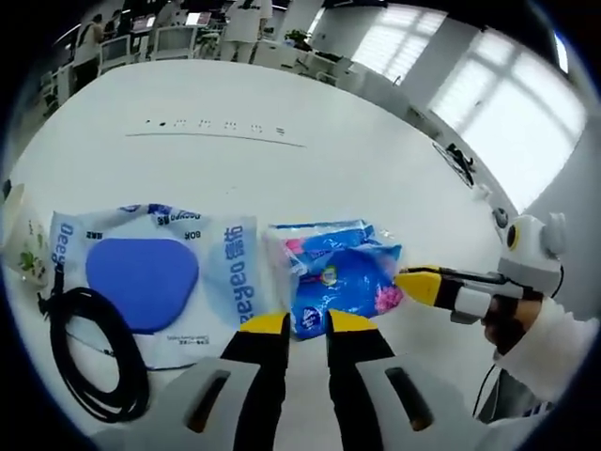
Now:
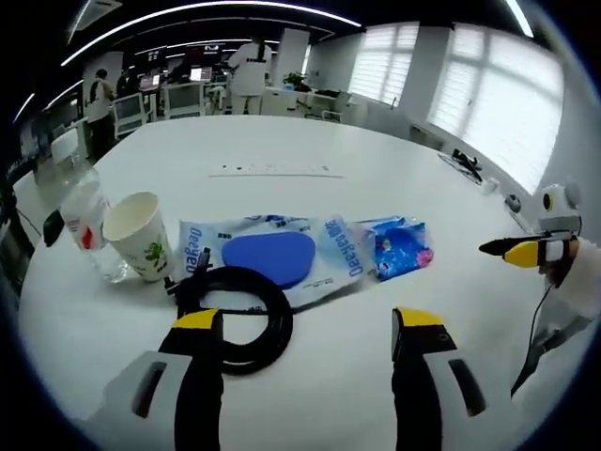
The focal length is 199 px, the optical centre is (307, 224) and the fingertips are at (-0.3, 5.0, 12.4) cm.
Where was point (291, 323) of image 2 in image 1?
[145, 388]
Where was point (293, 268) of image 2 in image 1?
[160, 303]
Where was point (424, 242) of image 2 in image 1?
[394, 275]
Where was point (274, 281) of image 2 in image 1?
[129, 323]
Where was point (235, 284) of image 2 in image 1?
[92, 313]
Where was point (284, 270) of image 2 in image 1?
[148, 304]
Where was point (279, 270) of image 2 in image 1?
[142, 302]
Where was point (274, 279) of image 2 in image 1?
[130, 319]
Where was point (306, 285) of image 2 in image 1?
[171, 336]
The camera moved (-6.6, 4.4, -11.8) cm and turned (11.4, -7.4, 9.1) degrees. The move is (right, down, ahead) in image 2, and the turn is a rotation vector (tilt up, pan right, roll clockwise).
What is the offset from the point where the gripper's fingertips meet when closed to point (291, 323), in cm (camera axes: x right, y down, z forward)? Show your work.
Same point in image 1: (145, 388)
Lens distortion: too large to triangulate
Depth ≈ 16.7 cm
Right of the camera ≈ -1.4 cm
Down from the camera ≈ 9.1 cm
Offset = (right, down, depth) - fingertips = (-1.4, 9.1, 16.7) - (-0.3, 5.0, 12.4) = (-1.1, 4.1, 4.3) cm
Between the fingers? no
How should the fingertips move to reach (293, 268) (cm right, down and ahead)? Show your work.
Same point in image 1: (160, 303)
Lens distortion: too large to triangulate
Depth ≈ 21.5 cm
Right of the camera = (x - centre x) · depth / focal length = (293 - 307) · 21.5 / 199 = -1.5 cm
Down from the camera = (y - centre y) · depth / focal length = (268 - 224) · 21.5 / 199 = 4.8 cm
Offset = (right, down, depth) - fingertips = (-1.5, 4.8, 21.5) - (-0.3, 5.0, 12.4) = (-1.2, -0.2, 9.1) cm
Between the fingers? no
